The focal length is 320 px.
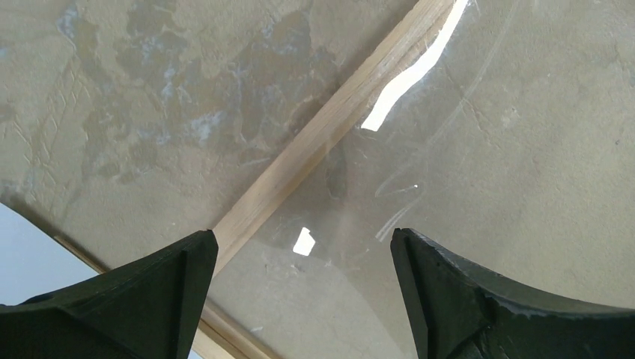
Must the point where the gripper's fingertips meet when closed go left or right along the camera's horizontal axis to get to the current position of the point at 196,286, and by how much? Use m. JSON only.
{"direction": "left", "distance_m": 0.042}

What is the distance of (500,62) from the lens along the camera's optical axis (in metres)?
0.192

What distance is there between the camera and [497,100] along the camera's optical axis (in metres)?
0.195

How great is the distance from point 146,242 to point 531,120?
0.842 ft

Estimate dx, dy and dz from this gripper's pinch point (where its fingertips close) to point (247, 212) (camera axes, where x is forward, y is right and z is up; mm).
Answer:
(58, -40, 6)

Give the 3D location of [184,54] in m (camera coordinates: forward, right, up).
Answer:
(0.193, -0.083, 0.078)

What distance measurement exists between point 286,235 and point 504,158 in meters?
0.146

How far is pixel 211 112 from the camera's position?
198 millimetres

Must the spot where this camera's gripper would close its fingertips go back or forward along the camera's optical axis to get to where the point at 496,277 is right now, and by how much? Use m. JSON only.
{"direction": "back", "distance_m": 0.059}

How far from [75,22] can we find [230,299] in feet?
0.644

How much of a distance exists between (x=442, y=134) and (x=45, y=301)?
0.194 metres

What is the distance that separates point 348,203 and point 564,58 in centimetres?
15.6

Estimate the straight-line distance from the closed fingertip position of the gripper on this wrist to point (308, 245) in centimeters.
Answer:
6.2

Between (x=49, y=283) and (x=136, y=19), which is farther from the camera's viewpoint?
(x=49, y=283)

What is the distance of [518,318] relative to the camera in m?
0.061

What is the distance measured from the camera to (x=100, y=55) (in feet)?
0.636

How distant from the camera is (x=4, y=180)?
0.673 ft

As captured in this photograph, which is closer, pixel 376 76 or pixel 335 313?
pixel 376 76

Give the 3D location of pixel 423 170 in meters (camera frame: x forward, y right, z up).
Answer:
(0.201, 0.063, 0.008)

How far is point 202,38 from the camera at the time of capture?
19.2 cm

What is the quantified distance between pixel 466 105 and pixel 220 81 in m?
0.151

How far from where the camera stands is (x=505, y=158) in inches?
7.85

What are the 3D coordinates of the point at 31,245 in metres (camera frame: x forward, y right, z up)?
(0.208, -0.190, -0.041)

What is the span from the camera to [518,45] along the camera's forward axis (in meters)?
0.190
